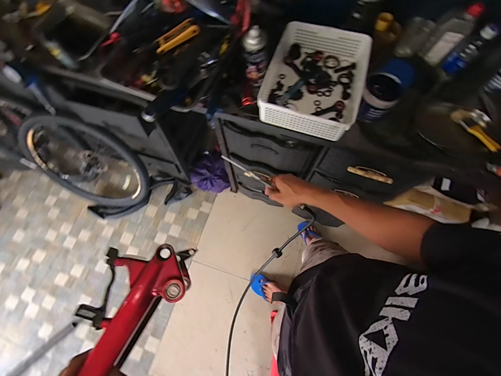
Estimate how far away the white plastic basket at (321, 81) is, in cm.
67.1
